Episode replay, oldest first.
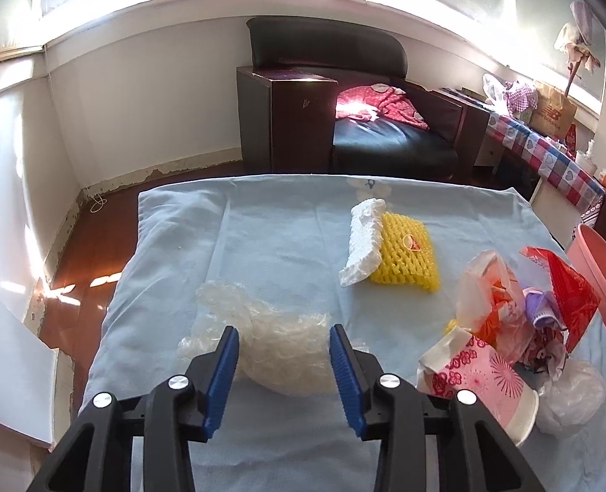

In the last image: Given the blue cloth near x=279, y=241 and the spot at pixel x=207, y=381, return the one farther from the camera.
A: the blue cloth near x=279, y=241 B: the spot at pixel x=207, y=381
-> A: the blue cloth near x=279, y=241
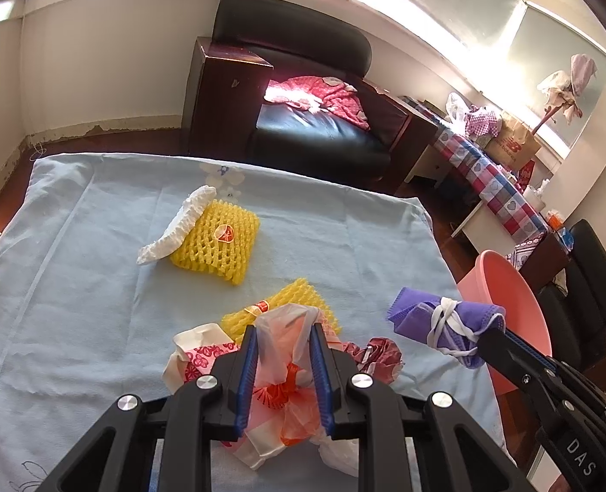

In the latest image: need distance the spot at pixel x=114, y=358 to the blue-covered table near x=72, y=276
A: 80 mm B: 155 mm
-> A: 80 mm
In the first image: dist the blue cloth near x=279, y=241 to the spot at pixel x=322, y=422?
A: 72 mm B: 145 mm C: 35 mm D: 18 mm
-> B: 145 mm
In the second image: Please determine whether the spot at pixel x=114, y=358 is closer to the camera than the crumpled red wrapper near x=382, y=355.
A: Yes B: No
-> A: Yes
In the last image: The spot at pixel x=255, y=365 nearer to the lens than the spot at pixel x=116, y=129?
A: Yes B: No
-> A: Yes
